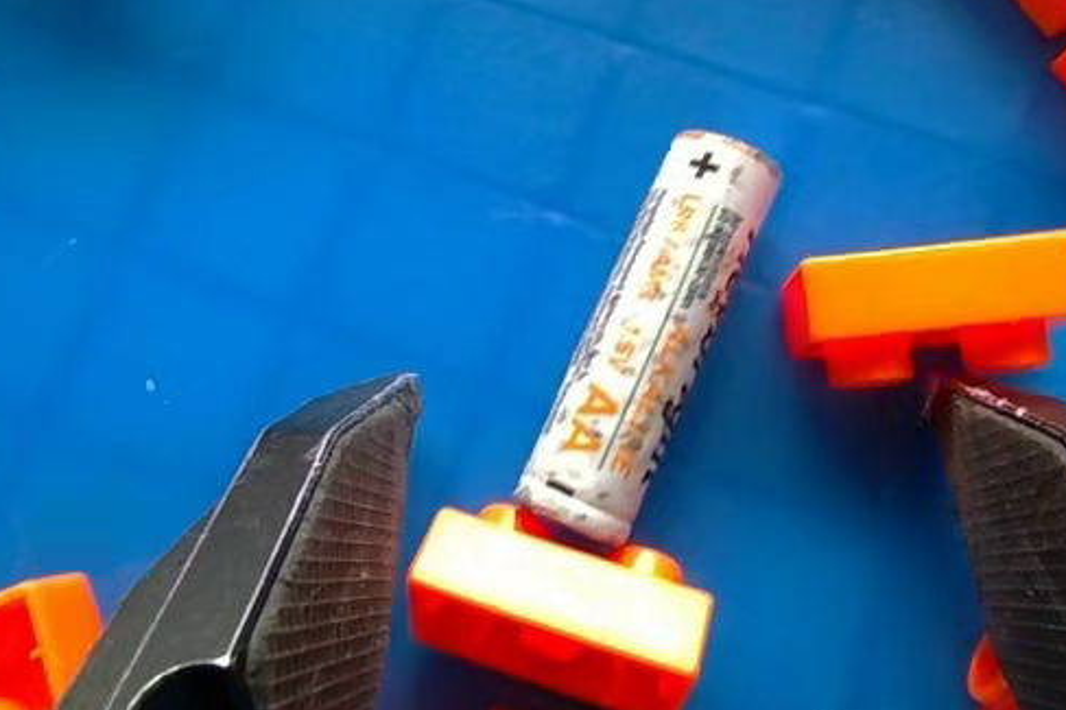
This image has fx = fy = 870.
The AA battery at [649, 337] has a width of 0.5 inches.
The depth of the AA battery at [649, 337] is 4.0 inches.
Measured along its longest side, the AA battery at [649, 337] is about 2.0 inches.
